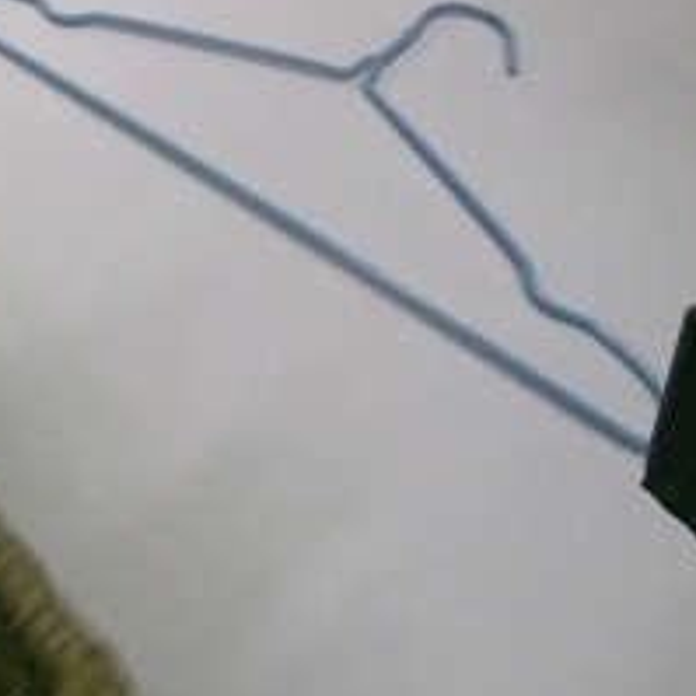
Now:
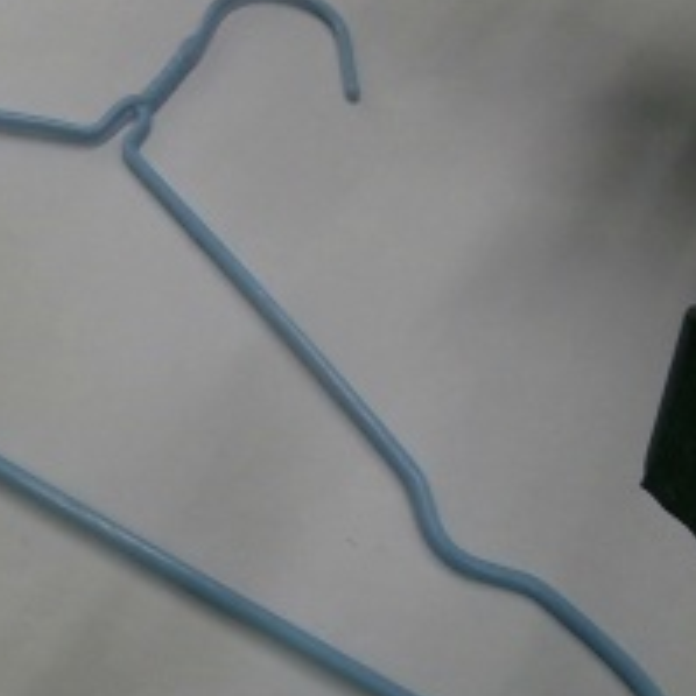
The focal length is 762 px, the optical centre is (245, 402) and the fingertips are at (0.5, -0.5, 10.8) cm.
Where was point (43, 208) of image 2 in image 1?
[314, 107]
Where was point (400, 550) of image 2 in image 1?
[511, 297]
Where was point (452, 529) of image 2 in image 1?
[548, 289]
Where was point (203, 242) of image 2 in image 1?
[408, 135]
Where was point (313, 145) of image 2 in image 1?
[483, 96]
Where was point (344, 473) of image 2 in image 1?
[482, 256]
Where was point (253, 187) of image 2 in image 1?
[442, 113]
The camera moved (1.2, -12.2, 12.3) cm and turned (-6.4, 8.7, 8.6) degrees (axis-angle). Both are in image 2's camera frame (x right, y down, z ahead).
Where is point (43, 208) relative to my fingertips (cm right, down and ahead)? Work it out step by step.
Same point in image 1: (314, 107)
Lens distortion: small
Corrected for the turn = (314, 107) rotated by (6.4, -8.7, -8.6) degrees = (145, 5)
Shift in y = 5 − 208 = -203 px
Pixels from centre = 5 − 402 = -397 px
Depth = (focal length × move down − pixels from centre × move ahead) / shift = (762 × (-12.2) − (-397) × 12.3) / (-203) = (-9296.4 − (-4883.1)) / (-203) = -4413.3 / (-203) = 21.7 cm
Right of the camera = (x − centre x) × depth / focal length = (43 − 245) × 21.7 / 762 = -5.8 cm
Down from the camera = (y − centre y) × depth / focal length = (208 − 402) × 21.7 / 762 = -5.5 cm
Offset = (right, down, depth) − fingertips = (-5.8, -5.5, 21.7) − (0.5, -0.5, 10.8) = (-6.3, -5.0, 10.9) cm
Would the fingertips close on that exact spot? no
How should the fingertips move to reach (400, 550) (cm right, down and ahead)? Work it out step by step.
Same point in image 1: (511, 297)
Lens distortion: small
Corrected for the turn = (511, 297) rotated by (6.4, -8.7, -8.6) degrees = (367, 185)
Shift in y = 185 − 550 = -365 px
Pixels from centre = 185 − 402 = -217 px
Depth = (focal length × move down − pixels from centre × move ahead) / shift = (762 × (-12.2) − (-217) × 12.3) / (-365) = (-9296.4 − (-2669.1)) / (-365) = -6627.3 / (-365) = 18.2 cm
Right of the camera = (x − centre x) × depth / focal length = (400 − 245) × 18.2 / 762 = 3.7 cm
Down from the camera = (y − centre y) × depth / focal length = (550 − 402) × 18.2 / 762 = 3.5 cm
Offset = (right, down, depth) − fingertips = (3.7, 3.5, 18.2) − (0.5, -0.5, 10.8) = (3.2, 4.0, 7.4) cm
Would the fingertips close on that exact spot? no
